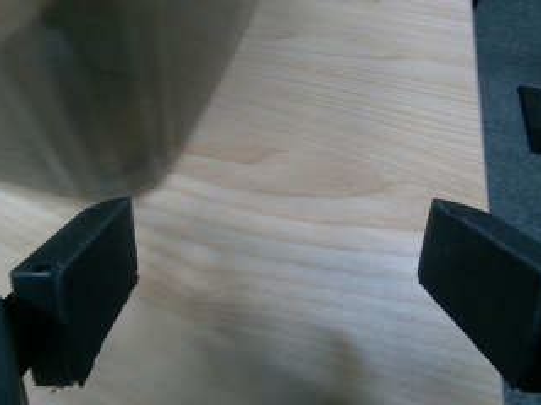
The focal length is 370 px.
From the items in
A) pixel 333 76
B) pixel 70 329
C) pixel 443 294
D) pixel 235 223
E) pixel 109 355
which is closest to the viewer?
pixel 70 329

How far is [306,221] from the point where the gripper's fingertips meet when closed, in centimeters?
3.7

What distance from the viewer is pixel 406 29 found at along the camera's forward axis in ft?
0.778

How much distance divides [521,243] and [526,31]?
1.877m

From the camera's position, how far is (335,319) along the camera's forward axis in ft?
0.413

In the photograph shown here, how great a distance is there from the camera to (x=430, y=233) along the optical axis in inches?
3.49

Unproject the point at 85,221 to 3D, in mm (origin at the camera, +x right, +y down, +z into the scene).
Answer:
(-38, 4, 73)

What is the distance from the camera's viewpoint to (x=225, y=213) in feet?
0.476

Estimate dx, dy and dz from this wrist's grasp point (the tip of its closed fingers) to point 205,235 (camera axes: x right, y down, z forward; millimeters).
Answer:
(-25, 6, 26)

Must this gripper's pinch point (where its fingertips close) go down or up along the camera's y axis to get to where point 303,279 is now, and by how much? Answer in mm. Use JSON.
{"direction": "down", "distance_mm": 21}

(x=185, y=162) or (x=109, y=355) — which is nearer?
(x=109, y=355)

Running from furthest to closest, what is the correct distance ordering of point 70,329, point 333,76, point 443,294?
point 333,76 → point 443,294 → point 70,329

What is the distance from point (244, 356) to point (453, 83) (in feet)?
0.602

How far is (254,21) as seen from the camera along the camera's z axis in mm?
228

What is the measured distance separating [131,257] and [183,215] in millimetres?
58

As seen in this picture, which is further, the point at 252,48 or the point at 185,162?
the point at 252,48

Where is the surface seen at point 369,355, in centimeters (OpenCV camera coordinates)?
(3.1, 4.9, 12.0)

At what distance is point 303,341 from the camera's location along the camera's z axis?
0.394 ft

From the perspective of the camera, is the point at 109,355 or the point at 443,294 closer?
the point at 443,294

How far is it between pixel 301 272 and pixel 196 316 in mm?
40

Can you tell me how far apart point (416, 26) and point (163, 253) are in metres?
0.216

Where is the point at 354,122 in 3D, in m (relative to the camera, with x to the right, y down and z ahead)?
(0.040, -0.039, 0.183)

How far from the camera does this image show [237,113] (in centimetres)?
17.8

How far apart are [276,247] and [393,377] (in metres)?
0.056

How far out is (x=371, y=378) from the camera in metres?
0.116

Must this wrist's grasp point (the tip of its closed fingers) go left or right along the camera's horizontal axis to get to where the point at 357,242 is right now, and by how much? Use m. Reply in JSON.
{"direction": "right", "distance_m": 0.033}

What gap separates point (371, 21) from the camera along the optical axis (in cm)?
23.9
